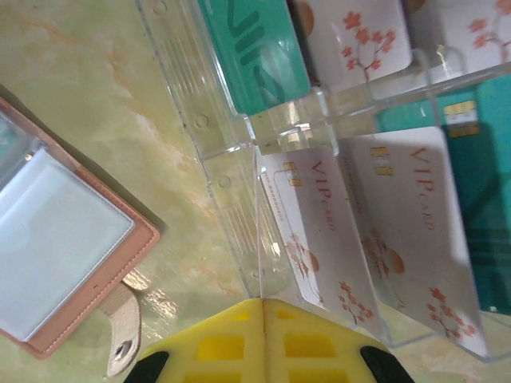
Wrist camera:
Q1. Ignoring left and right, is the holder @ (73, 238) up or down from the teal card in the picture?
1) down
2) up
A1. 1

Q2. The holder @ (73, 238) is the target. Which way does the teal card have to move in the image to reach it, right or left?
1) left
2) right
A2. 1

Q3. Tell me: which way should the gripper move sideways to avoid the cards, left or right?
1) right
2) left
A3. 2

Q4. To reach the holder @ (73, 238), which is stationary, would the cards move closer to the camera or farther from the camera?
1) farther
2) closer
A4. 1

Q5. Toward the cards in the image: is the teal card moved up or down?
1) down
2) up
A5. 1

